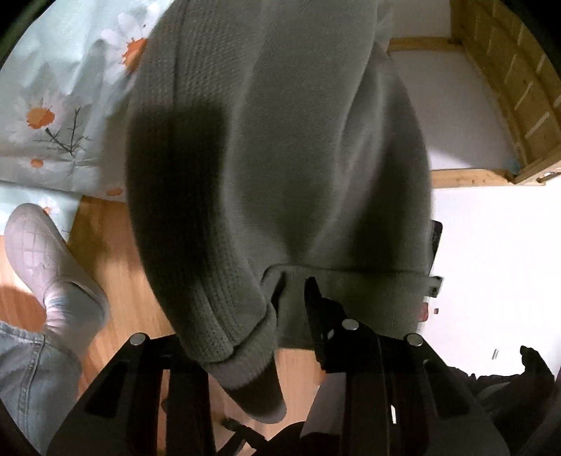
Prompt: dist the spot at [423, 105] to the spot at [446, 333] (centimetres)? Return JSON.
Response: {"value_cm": 150.0}

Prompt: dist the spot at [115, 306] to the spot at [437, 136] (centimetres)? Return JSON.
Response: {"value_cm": 155.0}

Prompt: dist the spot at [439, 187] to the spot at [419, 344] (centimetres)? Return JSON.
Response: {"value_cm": 122.9}

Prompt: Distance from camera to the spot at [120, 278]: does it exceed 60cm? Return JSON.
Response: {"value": false}

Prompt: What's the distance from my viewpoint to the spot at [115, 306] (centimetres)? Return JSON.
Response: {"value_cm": 34.0}

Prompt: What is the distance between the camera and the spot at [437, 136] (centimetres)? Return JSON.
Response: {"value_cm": 90.6}

